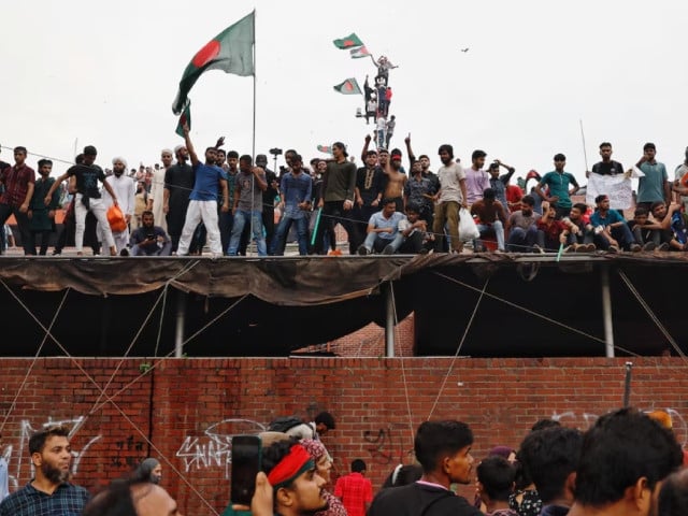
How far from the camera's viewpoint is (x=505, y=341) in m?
13.4

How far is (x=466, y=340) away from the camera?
13688mm

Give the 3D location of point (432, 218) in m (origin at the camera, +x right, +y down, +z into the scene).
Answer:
(1.38, -0.61, 13.52)

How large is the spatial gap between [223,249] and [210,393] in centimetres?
267

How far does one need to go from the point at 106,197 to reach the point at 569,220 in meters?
7.12

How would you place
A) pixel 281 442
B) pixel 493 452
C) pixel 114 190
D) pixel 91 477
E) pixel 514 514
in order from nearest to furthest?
1. pixel 281 442
2. pixel 514 514
3. pixel 493 452
4. pixel 91 477
5. pixel 114 190

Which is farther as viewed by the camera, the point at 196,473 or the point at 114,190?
the point at 114,190

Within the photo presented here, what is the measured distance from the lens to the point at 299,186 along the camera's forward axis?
1319 centimetres

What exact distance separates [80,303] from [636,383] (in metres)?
7.93

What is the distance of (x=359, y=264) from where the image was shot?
38.6 feet

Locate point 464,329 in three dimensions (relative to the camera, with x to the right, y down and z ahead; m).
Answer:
(1.87, 1.10, 13.40)

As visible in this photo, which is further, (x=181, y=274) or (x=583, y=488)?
(x=181, y=274)

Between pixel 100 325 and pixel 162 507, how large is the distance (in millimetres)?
10446

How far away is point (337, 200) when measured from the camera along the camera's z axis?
42.5 ft

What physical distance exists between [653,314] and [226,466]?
20.4 feet

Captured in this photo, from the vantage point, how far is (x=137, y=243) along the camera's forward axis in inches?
505

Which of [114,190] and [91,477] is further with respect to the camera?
[114,190]

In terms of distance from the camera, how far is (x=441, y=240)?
43.0 ft

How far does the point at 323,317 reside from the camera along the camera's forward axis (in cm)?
1284

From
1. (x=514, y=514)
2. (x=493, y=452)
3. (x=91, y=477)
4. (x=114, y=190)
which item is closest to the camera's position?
(x=514, y=514)

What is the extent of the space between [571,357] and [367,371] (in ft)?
9.75

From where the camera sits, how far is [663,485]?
247cm

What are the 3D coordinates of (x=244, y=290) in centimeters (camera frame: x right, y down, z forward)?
(-136, 45, 1185)
